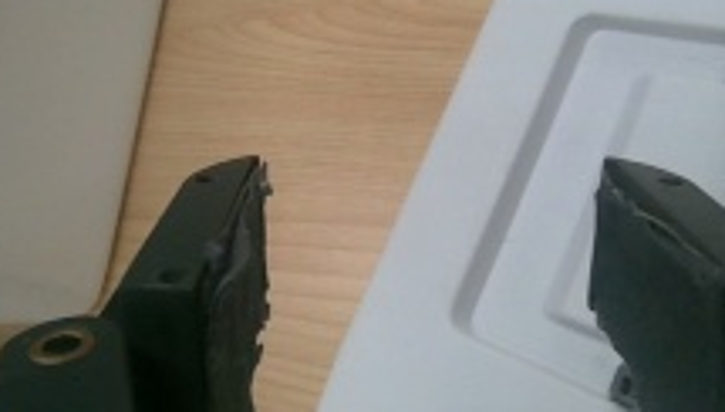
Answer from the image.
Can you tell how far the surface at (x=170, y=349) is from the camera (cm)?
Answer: 7.4 cm
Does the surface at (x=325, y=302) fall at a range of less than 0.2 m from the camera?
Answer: no
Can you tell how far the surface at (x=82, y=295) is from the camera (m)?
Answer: 0.335 m
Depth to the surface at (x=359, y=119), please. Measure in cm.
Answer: 30.3 cm
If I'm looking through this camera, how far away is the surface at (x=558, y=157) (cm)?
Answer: 22.7 cm
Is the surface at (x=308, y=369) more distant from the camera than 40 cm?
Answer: no
